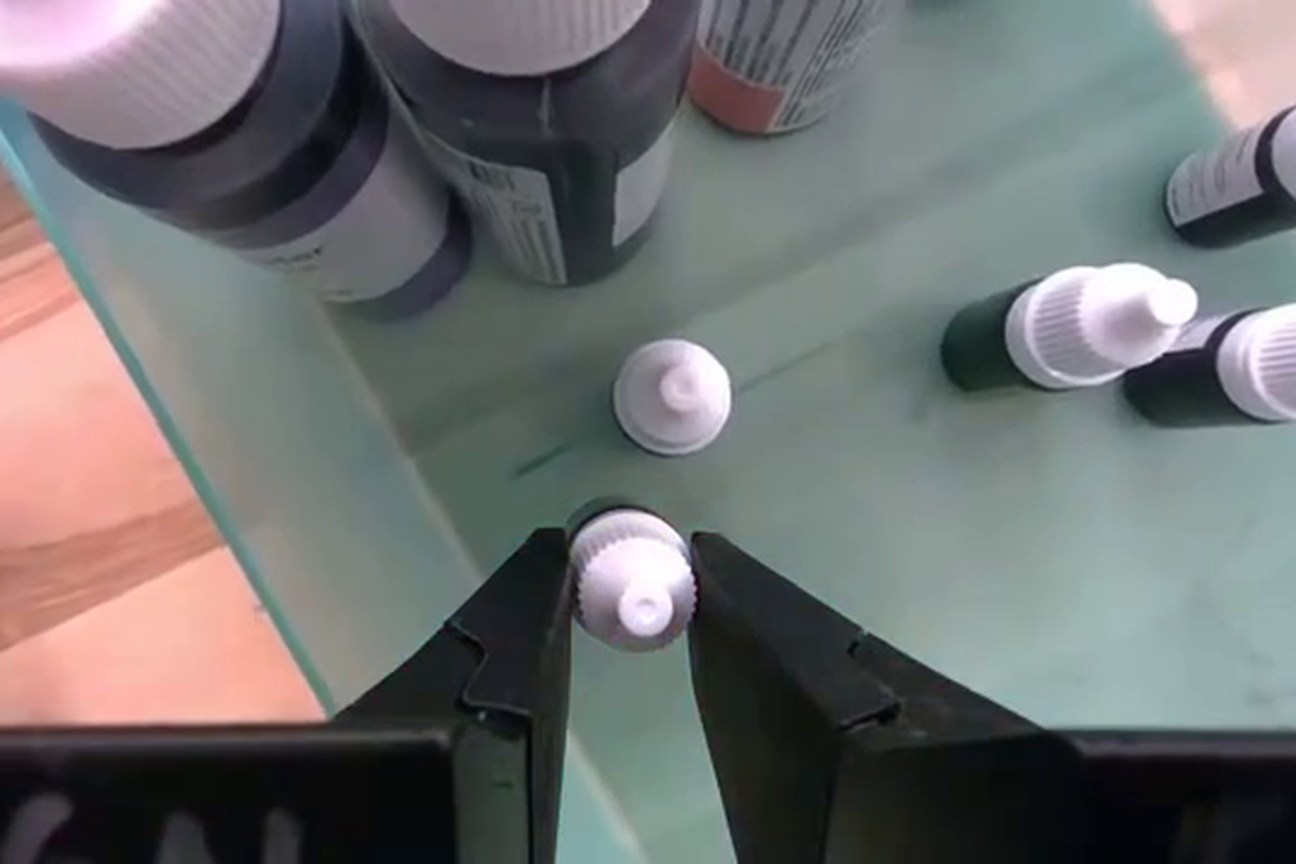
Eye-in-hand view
- The dark food coloring bottle at <1086, 322> width, in centimetres? Digits only.
= 1.8
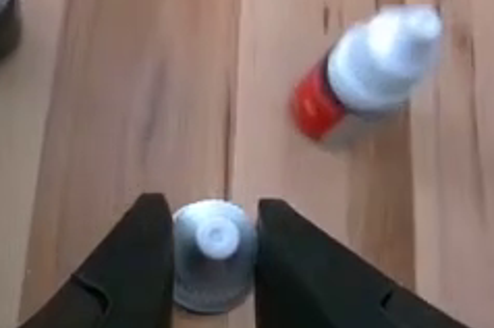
- The white-capped bottle at <358, 84> width, in centimetres? Digits only.
= 1.8
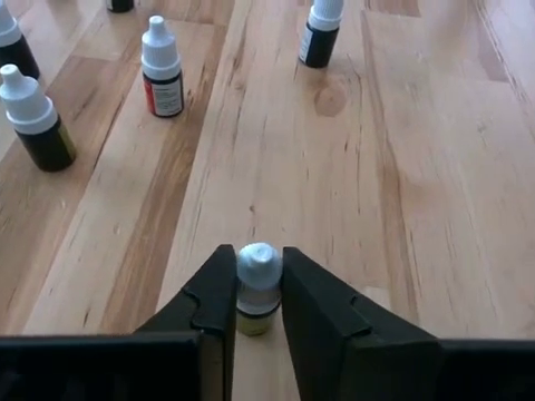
- The small bottle at <33, 116> width, in centimetres? Digits only.
= 1.7
